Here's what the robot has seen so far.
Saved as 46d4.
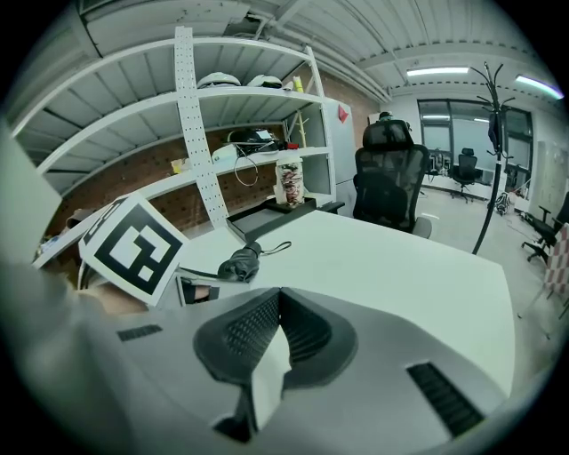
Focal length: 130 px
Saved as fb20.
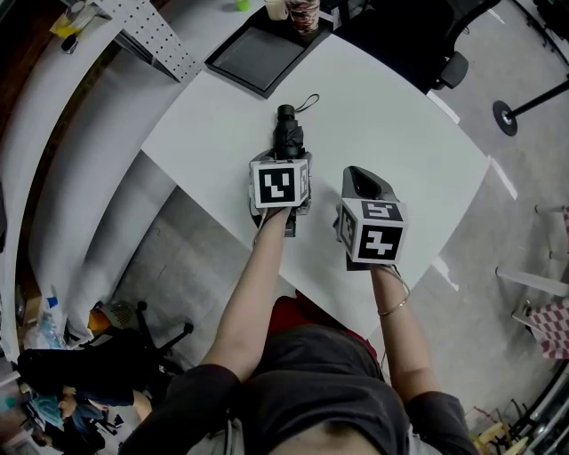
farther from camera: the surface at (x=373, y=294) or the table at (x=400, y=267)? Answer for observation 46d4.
The table at (x=400, y=267).
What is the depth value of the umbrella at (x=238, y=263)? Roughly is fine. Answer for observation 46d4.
22 cm.
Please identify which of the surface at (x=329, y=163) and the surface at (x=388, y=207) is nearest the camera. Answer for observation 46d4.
The surface at (x=388, y=207).
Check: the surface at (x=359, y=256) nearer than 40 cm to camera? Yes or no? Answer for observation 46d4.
Yes.
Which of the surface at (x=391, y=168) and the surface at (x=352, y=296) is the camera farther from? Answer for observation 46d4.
The surface at (x=391, y=168).
